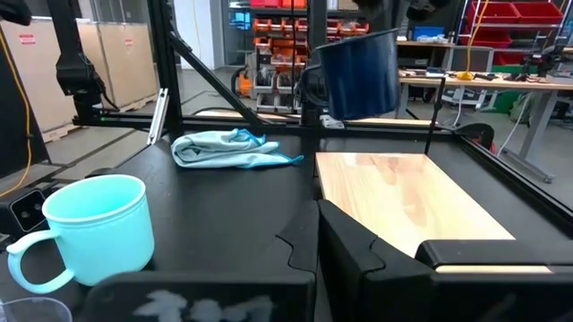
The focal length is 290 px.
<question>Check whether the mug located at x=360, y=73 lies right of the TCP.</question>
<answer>Yes.</answer>
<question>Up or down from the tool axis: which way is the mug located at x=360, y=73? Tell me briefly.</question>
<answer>Move up.</answer>
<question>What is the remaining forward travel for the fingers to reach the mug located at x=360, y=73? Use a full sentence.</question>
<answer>The approach-axis offset between the TCP and the mug located at x=360, y=73 is 22.8 centimetres.</answer>
